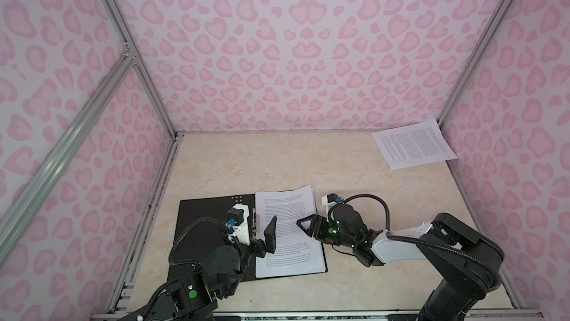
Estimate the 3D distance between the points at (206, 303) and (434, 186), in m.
0.89
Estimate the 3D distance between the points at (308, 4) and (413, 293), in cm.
93.3
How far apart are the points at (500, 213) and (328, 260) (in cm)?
59.7
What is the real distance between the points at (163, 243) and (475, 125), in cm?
118.9
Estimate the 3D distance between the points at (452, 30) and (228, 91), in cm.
82.8
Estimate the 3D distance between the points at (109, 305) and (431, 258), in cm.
91.3
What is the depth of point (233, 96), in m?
1.12
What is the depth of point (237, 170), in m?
1.10
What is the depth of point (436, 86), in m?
1.10
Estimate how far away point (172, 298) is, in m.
0.54
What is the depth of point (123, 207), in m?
0.93
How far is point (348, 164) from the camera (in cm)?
112.6
